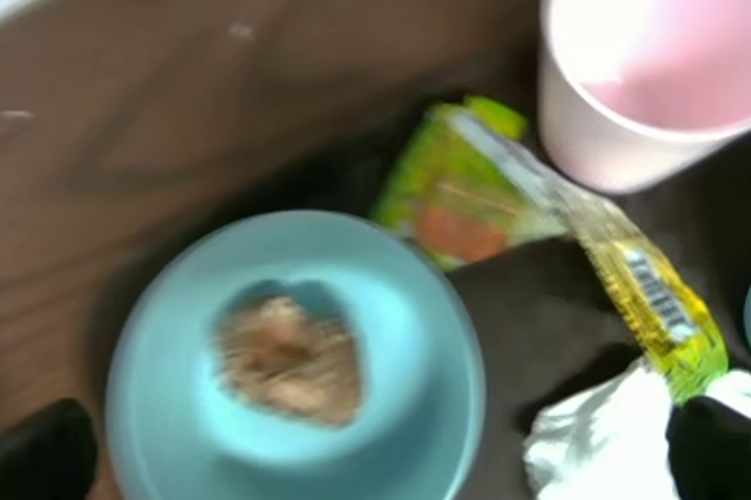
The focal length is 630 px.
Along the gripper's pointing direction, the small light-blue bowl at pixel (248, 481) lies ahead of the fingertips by nine centimetres.
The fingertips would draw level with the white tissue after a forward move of nine centimetres.
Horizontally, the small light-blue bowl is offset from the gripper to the left.
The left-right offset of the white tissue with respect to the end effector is seven centimetres right.
